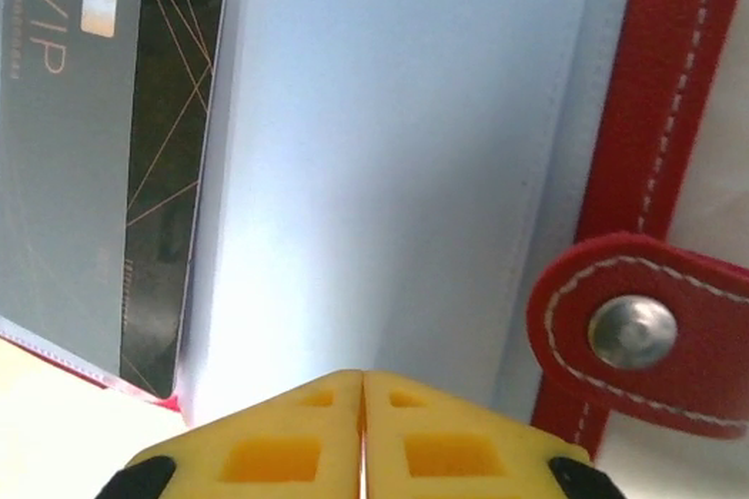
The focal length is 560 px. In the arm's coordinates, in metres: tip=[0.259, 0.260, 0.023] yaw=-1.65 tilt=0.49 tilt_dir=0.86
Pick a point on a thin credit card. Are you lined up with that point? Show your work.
Thin credit card: at (109, 29)
Where the gripper would land: (369, 391)
Error right in the picture ~ -0.053 m
Error up in the picture ~ 0.063 m
Picture right, in the arm's axes = (cos(yaw), sin(yaw)) = (cos(-1.65), sin(-1.65)) = (-0.079, -0.997)
Picture up, in the arm's axes = (-sin(yaw), cos(yaw)) = (0.997, -0.079)
Move = error right * picture right + error up * picture up = -0.053 * (-0.079, -0.997) + 0.063 * (0.997, -0.079) = (0.067, 0.048) m
New position = tip + move = (0.259, 0.260) + (0.067, 0.048) = (0.326, 0.308) m
Length of the move = sqrt(0.067**2 + 0.048**2) = 0.082 m
Lined up (within 0.02 m)? 0.082 >= 0.02, so no
